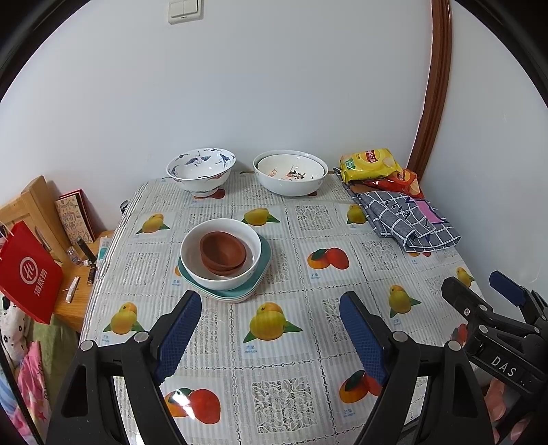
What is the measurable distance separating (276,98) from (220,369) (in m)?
0.622

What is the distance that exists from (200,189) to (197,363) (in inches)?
14.56

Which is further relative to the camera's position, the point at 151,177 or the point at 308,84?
the point at 151,177

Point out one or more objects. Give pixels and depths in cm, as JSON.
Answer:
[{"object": "table", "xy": [308, 387], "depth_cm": 23.0}]

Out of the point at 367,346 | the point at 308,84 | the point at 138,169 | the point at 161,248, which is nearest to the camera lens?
the point at 367,346

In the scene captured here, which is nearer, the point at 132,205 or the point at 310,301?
the point at 310,301

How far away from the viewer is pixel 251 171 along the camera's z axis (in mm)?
620

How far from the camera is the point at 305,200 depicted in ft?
1.699

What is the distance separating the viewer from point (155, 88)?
1.318 ft

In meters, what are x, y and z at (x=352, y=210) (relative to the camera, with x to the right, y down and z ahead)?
(0.203, -0.069, 0.495)

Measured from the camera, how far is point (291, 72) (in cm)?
43.8

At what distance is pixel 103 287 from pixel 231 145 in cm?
49.6

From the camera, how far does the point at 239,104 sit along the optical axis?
1.603 feet

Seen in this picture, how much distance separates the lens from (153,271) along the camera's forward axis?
1.146 ft

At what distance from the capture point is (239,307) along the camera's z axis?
0.316 meters

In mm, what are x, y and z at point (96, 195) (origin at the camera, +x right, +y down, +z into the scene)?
(-636, -158, 566)

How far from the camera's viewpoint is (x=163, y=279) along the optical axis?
1.117ft

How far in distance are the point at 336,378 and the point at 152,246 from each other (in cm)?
41.0
